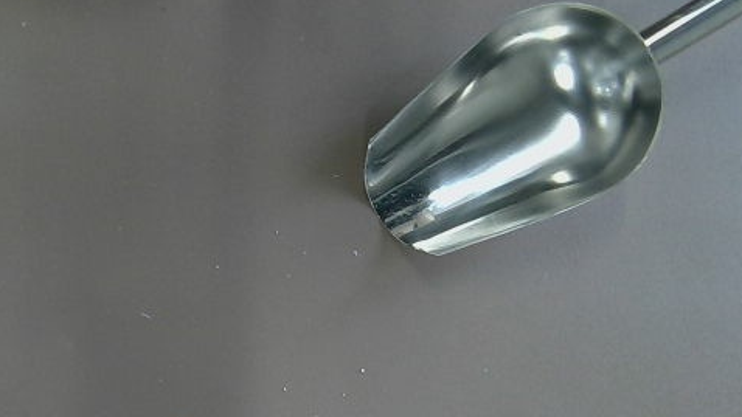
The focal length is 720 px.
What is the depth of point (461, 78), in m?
0.358
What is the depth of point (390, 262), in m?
0.388
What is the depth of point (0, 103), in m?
0.397
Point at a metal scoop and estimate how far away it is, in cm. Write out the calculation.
Location: (519, 123)
Opposite edges: (531, 10), (643, 160)
Apparent size = sqrt((643 - 531)^2 + (160 - 10)^2) = 187 px
Actual size ≈ 9.1 cm
Depth = focal length * actual size / apparent size = 720 * 9.1 / 187 = 35.0 cm
